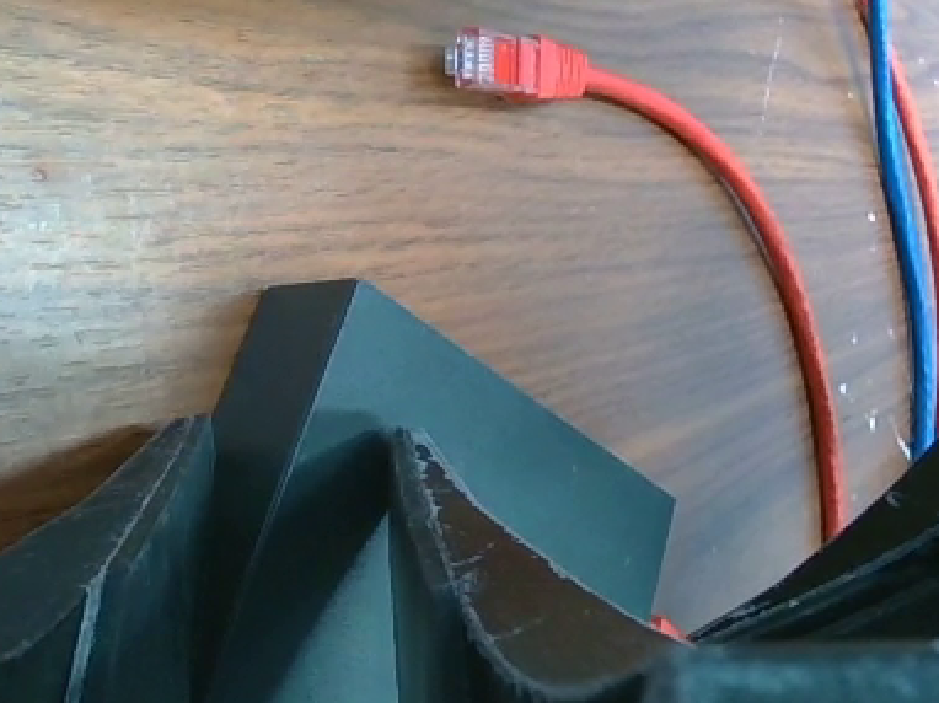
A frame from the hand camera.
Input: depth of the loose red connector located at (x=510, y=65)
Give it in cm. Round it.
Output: 20 centimeters
